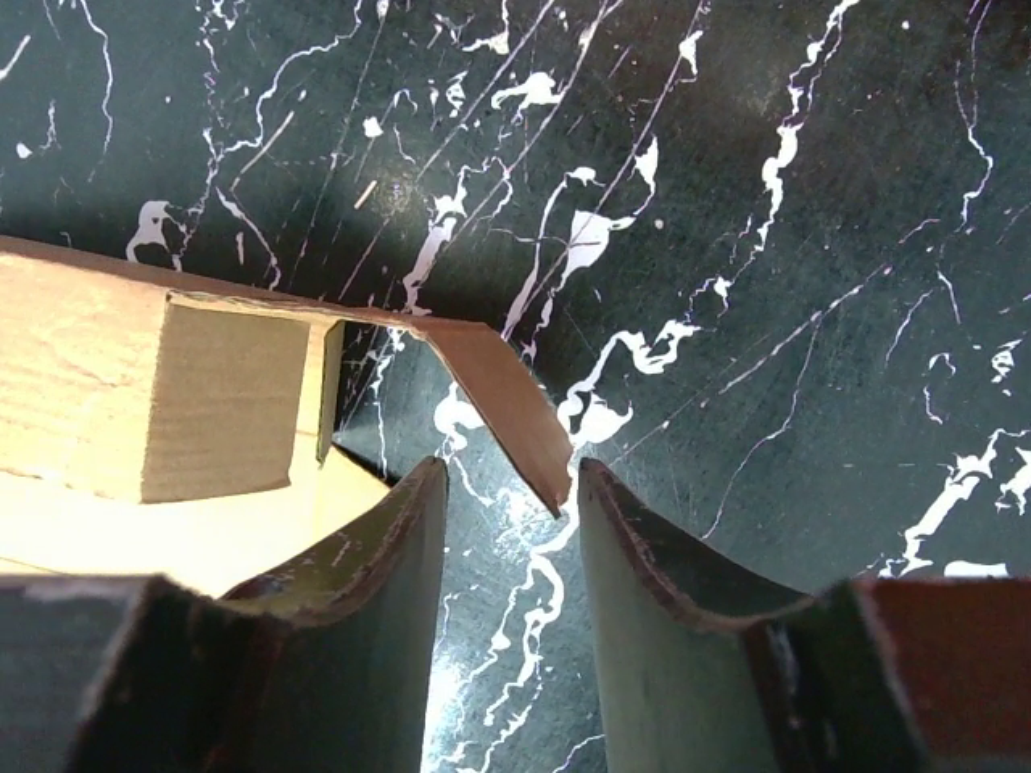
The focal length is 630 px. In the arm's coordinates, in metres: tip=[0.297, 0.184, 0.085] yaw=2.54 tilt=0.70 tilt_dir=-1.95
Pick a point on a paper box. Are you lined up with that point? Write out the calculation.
Paper box: pixel (169, 398)
Going straight down, the gripper lands at: (555, 410)
Gap right in the image ≈ -0.075 m
Gap up in the image ≈ 0.020 m
Image right, in the arm's axes = (cos(yaw), sin(yaw)) = (cos(2.54), sin(2.54)) = (-0.824, 0.566)
Image up, in the arm's axes = (-sin(yaw), cos(yaw)) = (-0.566, -0.824)
Move = gap right × image right + gap up × image up = -0.075 × (-0.824, 0.566) + 0.020 × (-0.566, -0.824) = (0.050, -0.059) m
New position = tip + move = (0.297, 0.184) + (0.050, -0.059) = (0.347, 0.125) m
Distance to move = √(0.050² + (-0.059)²) = 0.077 m
Lined up (within 0.02 m)? 0.077 ≥ 0.02, so no
